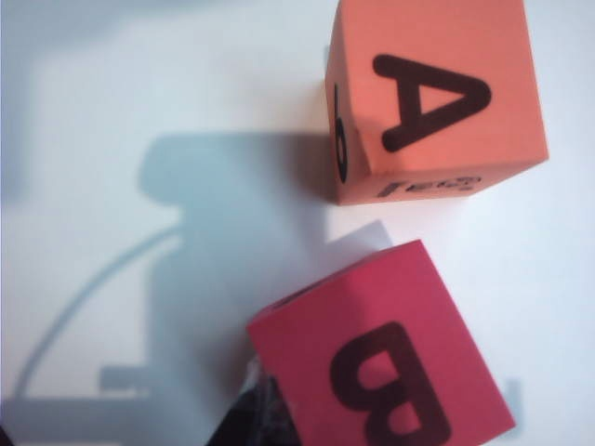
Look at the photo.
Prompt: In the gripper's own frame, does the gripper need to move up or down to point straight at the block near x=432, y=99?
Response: It's up.

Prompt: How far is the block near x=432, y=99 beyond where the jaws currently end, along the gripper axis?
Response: It's 47 millimetres.

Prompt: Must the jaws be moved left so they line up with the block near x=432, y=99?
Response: no

